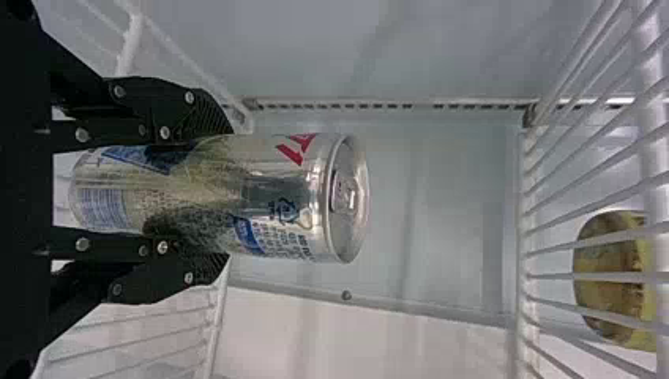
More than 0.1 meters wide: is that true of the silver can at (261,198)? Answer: no
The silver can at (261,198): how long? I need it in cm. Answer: 14 centimeters
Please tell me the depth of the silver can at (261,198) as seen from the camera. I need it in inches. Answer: 5 inches
